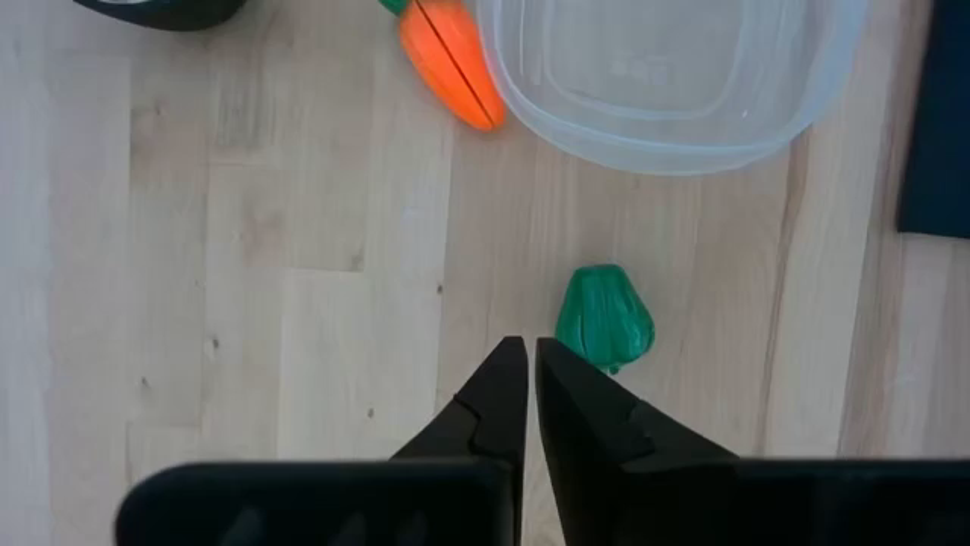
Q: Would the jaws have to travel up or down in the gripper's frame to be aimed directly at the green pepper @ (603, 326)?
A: Down.
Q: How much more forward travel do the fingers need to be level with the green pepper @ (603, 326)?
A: ~12.8 centimeters.
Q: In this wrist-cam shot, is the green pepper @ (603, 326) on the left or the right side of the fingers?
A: Right.
